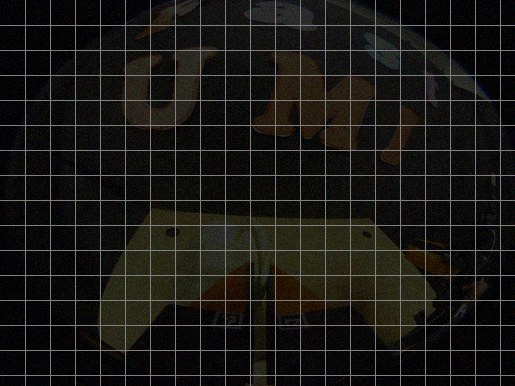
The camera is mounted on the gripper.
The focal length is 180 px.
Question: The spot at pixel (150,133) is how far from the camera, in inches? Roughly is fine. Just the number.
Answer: 18

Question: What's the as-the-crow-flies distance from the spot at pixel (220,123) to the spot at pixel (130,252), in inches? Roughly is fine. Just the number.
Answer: 23

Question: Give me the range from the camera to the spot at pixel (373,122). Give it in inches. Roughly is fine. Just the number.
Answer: 17

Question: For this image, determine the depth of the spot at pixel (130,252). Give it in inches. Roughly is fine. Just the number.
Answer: 17

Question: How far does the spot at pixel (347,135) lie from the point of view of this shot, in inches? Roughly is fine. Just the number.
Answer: 19

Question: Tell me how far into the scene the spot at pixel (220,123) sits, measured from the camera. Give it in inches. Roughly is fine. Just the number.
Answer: 18

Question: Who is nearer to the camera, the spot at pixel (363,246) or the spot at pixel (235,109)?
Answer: spot at pixel (235,109)

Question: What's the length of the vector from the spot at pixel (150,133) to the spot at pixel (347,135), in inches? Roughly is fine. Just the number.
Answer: 26

